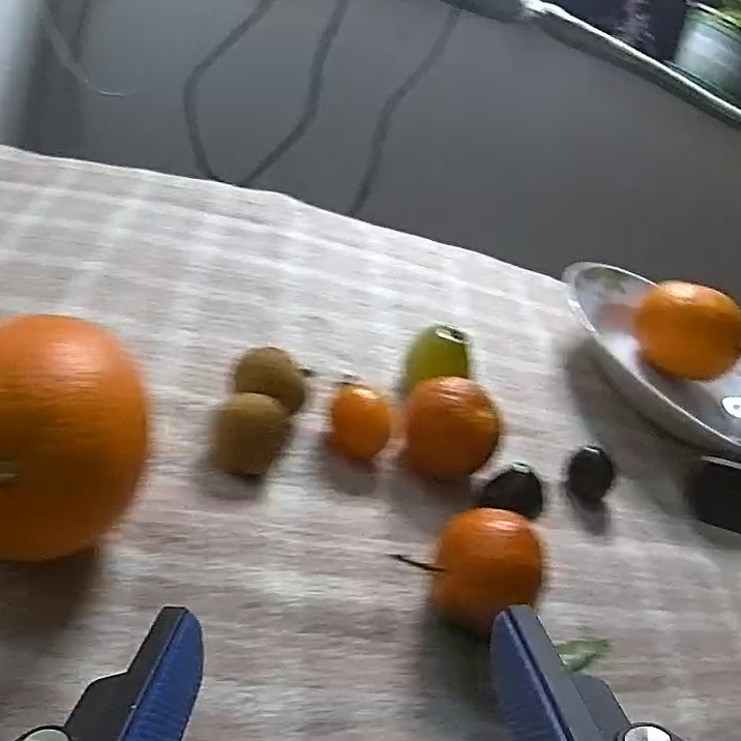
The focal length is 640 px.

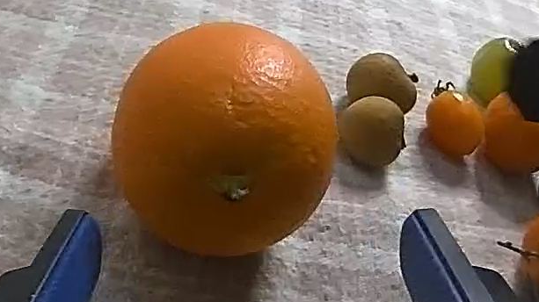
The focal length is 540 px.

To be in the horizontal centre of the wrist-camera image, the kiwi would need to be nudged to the left.
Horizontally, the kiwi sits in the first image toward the left.
